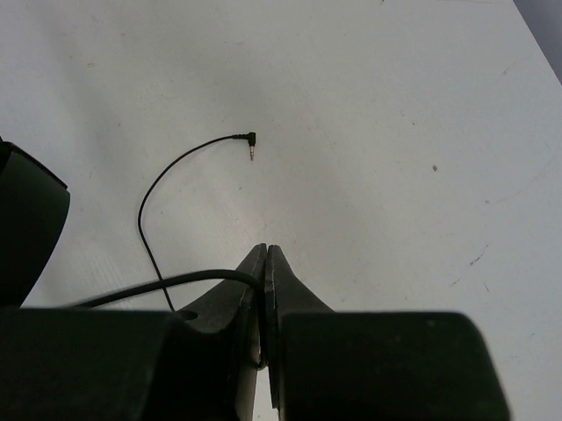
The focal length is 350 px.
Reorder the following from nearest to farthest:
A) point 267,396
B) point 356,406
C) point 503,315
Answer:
point 356,406 < point 267,396 < point 503,315

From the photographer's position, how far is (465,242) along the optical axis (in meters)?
0.380

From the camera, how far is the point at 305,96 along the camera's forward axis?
37.0cm

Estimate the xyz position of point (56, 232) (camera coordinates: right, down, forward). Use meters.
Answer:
(-0.077, 0.006, 0.116)

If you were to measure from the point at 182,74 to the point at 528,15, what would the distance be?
1.433ft

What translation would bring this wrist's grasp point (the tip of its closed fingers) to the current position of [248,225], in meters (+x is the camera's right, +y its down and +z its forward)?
(-0.026, -0.007, 0.193)

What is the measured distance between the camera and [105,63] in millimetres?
339

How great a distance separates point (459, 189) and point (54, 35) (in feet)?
1.485

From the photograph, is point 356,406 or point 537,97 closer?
point 356,406

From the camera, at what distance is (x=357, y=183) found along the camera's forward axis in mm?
367

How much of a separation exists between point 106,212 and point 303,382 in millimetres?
335

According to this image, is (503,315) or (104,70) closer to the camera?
(104,70)

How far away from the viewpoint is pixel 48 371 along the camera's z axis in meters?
0.031

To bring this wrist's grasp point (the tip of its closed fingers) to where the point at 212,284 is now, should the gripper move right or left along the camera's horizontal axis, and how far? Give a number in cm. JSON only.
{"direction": "left", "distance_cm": 6.0}

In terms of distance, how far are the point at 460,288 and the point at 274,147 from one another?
0.827 feet

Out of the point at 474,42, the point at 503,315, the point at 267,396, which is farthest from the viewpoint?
the point at 474,42

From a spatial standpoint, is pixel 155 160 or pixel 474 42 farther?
pixel 474 42

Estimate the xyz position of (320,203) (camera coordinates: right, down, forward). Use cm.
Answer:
(4.0, -1.3, 35.8)

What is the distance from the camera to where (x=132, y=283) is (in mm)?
317

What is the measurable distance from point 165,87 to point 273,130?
117 mm

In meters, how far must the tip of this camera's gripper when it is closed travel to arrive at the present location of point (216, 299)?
0.063

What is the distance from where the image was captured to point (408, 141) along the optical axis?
38.4 cm

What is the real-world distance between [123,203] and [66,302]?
0.101 metres

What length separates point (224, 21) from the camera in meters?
0.365

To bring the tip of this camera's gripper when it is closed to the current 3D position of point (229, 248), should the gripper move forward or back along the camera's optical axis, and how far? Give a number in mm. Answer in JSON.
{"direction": "forward", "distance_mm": 187}

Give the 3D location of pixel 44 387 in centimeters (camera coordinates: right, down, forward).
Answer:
(-2.1, 1.5, 3.0)

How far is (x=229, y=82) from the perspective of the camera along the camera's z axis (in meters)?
0.357
